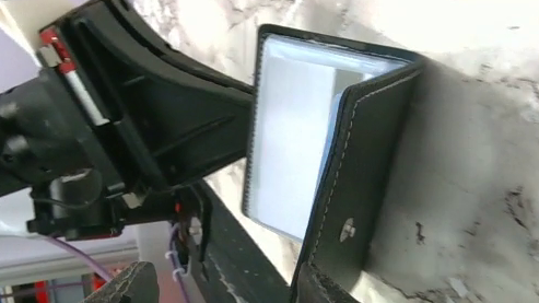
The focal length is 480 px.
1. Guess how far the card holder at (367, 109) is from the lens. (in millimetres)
157 mm.
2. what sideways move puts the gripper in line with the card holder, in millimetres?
Right 47 mm.
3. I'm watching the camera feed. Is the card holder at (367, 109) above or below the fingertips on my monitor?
Above.
